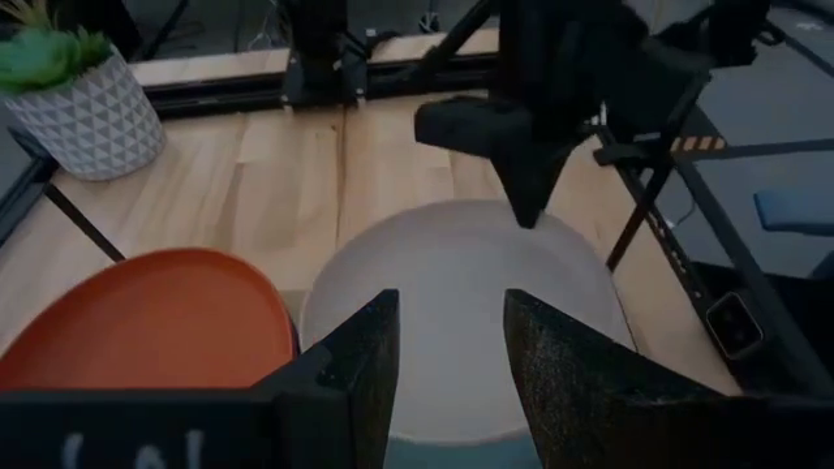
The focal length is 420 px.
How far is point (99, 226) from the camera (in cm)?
47.7
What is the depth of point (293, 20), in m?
0.54
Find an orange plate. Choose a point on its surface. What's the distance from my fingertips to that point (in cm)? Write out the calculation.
Where the fingertips would meet: pixel (459, 311), depth ≈ 11.0 cm
Orange plate: pixel (172, 321), depth ≈ 29.8 cm
Ahead = object depth − fingertip depth = 29.8 − 11.0 = 18.8 cm
Right of the fingertips ≈ -18.6 cm
Down from the fingertips ≈ 4.0 cm
Distance = √(ahead² + right² + down²) = √(18.8² + (-18.6)² + 4.0²) = 26.7 cm
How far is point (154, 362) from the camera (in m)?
0.28
